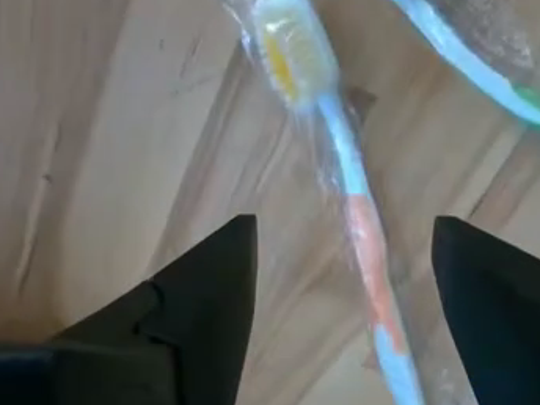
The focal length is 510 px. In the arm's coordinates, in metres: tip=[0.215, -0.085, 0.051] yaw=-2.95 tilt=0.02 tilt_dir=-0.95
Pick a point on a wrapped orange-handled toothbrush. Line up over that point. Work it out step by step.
Wrapped orange-handled toothbrush: pixel (350, 206)
Where the gripper would land: (331, 165)
Error right in the picture ≈ 0.006 m
Error up in the picture ≈ -0.014 m
Picture right, in the arm's axes = (cos(yaw), sin(yaw)) = (cos(-2.95), sin(-2.95)) = (-0.982, -0.190)
Picture up, in the arm's axes = (-sin(yaw), cos(yaw)) = (0.190, -0.982)
Move = error right × picture right + error up × picture up = 0.006 × (-0.982, -0.190) + (-0.014) × (0.190, -0.982) = (-0.009, 0.013) m
New position = tip + move = (0.215, -0.085) + (-0.009, 0.013) = (0.206, -0.072) m
Length of the move = √((-0.009)² + 0.013²) = 0.016 m
Lined up before moving (within 0.02 m)? 0.016 < 0.02, so yes
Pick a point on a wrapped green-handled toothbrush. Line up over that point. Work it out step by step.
Wrapped green-handled toothbrush: pixel (528, 102)
Where the gripper would land: (331, 165)
Error right in the picture ≈ 0.050 m
Error up in the picture ≈ 0.023 m
Picture right, in the arm's axes = (cos(yaw), sin(yaw)) = (cos(-2.95), sin(-2.95)) = (-0.982, -0.190)
Picture up, in the arm's axes = (-sin(yaw), cos(yaw)) = (0.190, -0.982)
Move = error right × picture right + error up × picture up = 0.050 × (-0.982, -0.190) + 0.023 × (0.190, -0.982) = (-0.045, -0.032) m
New position = tip + move = (0.215, -0.085) + (-0.045, -0.032) = (0.170, -0.117) m
Length of the move = √((-0.045)² + (-0.032)²) = 0.055 m
Lined up before moving (within 0.02 m)? 0.055 ≥ 0.02, so no
